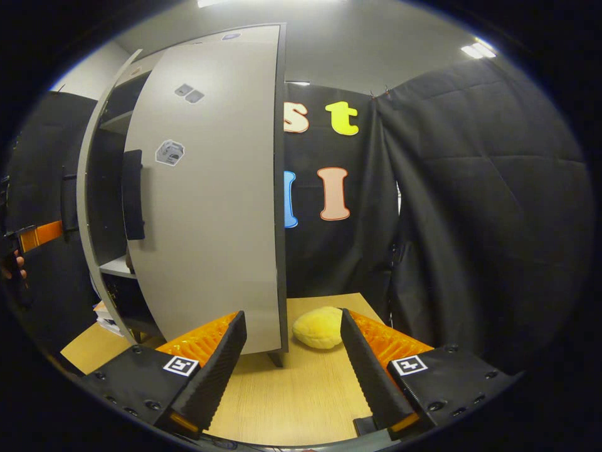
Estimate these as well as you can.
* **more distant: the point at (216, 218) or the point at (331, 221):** The point at (331, 221)
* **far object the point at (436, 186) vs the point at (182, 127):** The point at (436, 186)
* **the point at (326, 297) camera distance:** 0.94 meters
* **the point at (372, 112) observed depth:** 0.96 meters
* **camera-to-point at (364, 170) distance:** 0.96 meters
